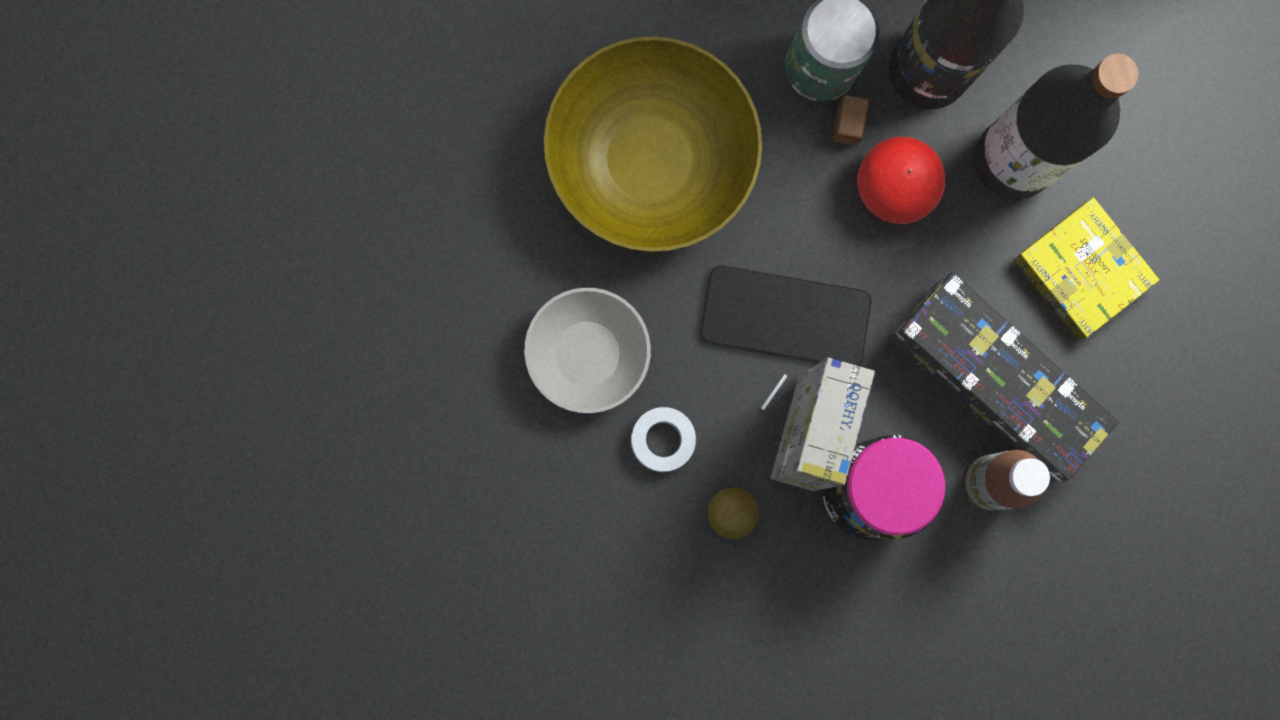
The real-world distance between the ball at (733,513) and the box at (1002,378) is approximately 0.26 m.
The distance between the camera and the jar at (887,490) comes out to 1.48 m.
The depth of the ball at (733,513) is 1.55 m.
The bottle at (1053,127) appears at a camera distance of 1.44 m.
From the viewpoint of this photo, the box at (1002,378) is 1.55 m away.
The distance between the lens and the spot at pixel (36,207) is 1.60 m.
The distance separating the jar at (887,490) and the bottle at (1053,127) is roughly 0.32 m.
